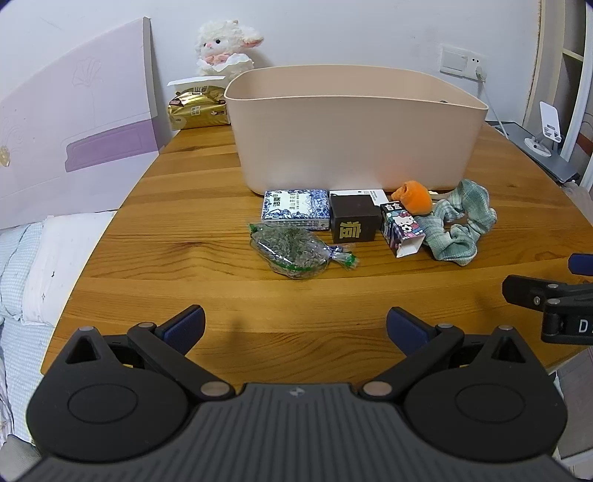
Query: Where in the image can you see a blue-and-white box?
Result: x=297, y=208
Query: Can you see a plush lamb?
Result: yes
Query: Tell me which of the spot at pixel x=296, y=106 and the spot at pixel x=258, y=379 is more distant from the lens.
Result: Of the spot at pixel x=296, y=106 and the spot at pixel x=258, y=379, the one sitting further away is the spot at pixel x=296, y=106.
Query: Can you see a beige tub?
Result: yes
